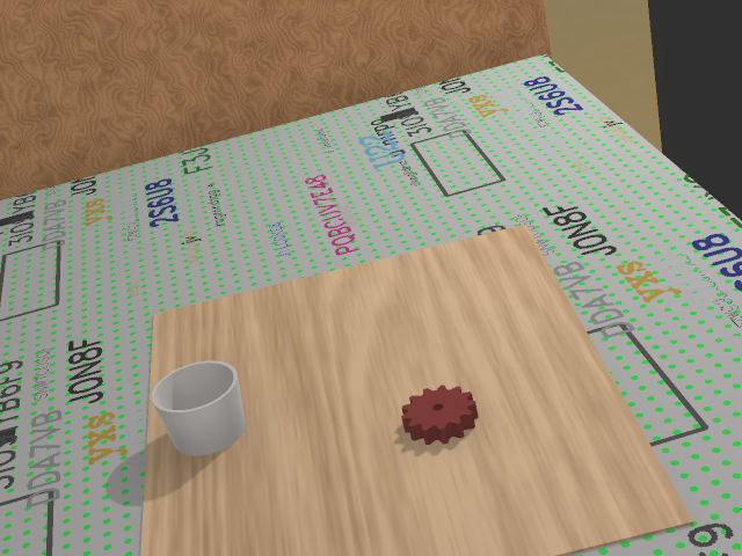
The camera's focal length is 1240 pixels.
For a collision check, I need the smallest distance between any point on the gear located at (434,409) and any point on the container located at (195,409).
0.10m.
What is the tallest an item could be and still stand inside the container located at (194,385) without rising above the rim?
0.03m.
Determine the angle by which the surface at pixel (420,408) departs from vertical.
90 deg.
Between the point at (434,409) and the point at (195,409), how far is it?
0.14m.
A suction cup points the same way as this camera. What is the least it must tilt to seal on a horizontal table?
62 deg.
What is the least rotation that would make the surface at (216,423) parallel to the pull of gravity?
7 deg.
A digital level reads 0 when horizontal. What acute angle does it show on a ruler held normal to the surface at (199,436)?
7 deg.
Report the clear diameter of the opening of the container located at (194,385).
0.05m.
